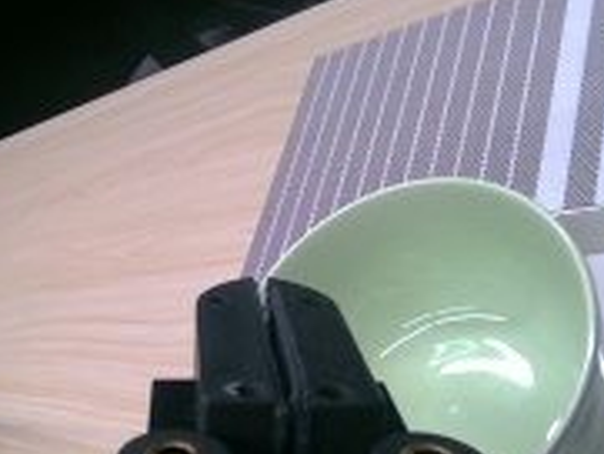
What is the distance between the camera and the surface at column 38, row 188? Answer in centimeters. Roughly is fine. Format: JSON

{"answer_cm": 62}

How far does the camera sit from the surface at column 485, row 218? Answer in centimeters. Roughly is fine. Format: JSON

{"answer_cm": 24}

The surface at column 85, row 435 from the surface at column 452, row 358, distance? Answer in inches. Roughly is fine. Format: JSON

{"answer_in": 9}

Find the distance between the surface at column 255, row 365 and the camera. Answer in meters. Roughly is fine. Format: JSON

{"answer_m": 0.09}

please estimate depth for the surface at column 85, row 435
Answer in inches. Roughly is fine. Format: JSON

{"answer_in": 15}

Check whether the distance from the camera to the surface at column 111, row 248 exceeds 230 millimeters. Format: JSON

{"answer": true}

